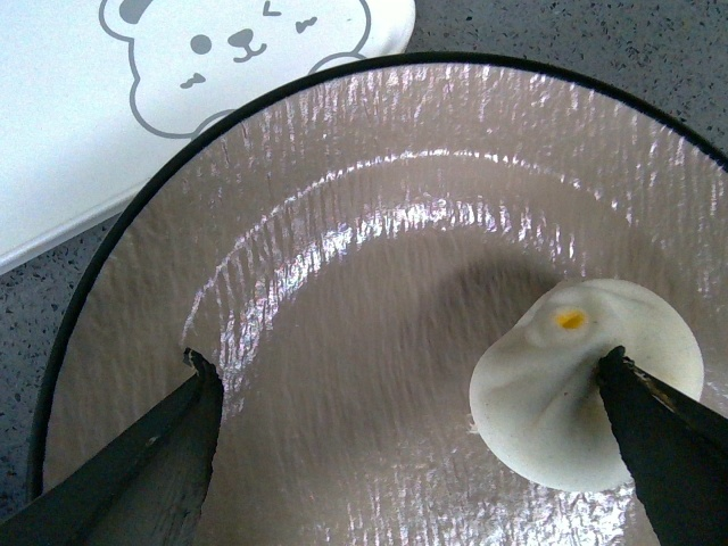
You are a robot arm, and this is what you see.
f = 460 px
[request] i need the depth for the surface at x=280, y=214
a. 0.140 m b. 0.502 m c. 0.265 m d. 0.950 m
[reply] a.
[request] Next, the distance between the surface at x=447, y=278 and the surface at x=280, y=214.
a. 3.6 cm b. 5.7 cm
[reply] b.
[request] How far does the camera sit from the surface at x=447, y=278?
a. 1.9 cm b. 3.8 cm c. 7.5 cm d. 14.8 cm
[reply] d.
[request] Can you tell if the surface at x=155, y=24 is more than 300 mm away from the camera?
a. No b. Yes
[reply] a.
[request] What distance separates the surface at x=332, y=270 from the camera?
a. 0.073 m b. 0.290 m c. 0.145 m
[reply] c.
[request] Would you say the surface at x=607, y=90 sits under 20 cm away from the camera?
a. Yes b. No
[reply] a.
